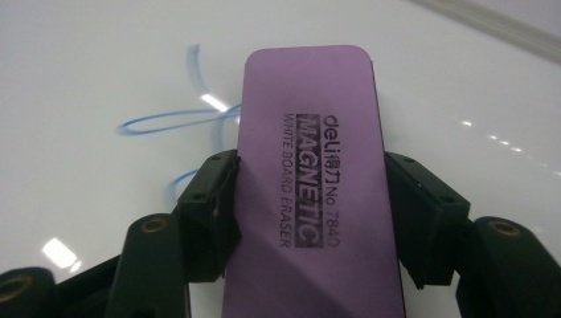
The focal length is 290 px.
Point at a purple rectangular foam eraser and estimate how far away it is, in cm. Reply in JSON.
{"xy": [312, 268], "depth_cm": 7.5}
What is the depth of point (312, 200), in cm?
8.1
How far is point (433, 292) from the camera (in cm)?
10.6
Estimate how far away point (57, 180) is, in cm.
12.6
